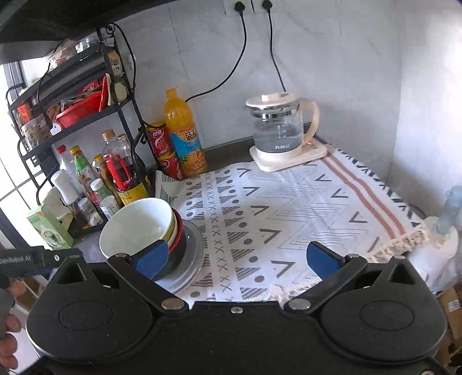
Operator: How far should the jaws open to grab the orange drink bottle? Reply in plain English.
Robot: The true width of the orange drink bottle is 0.081 m.
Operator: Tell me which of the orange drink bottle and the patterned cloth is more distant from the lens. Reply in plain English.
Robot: Of the pair the orange drink bottle and the patterned cloth, the one farther out is the orange drink bottle.
